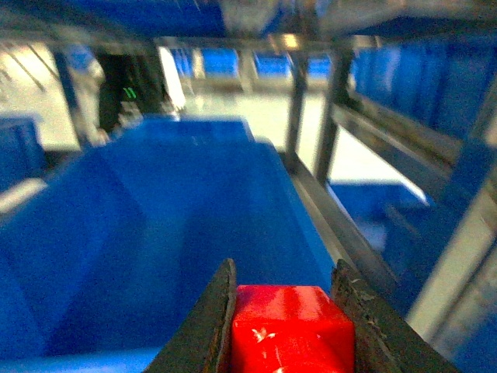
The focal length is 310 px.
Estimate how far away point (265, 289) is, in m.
0.095
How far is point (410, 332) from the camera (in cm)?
6.8
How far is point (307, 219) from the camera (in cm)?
34.2
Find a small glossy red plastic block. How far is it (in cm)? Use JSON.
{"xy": [291, 335], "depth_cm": 7.2}
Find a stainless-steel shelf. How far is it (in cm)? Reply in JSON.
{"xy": [338, 116], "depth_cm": 90.0}
